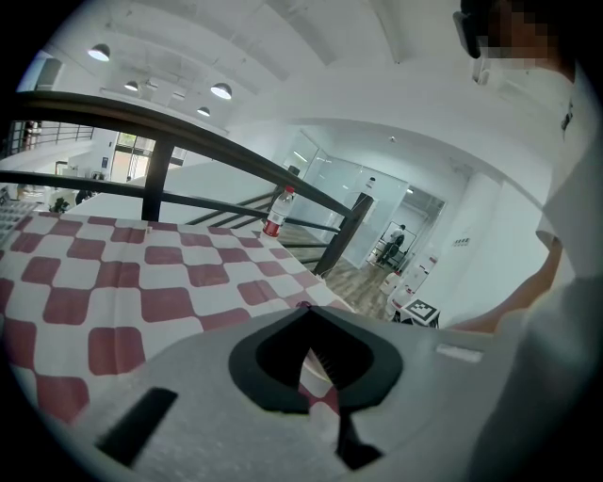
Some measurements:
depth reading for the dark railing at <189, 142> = 0.31 m
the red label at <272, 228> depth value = 0.53 m
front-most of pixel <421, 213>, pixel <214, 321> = Pixel <214, 321>
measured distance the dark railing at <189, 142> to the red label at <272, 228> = 0.40 m
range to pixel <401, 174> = 2.87 m
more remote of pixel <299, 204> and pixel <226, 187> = Pixel <299, 204>
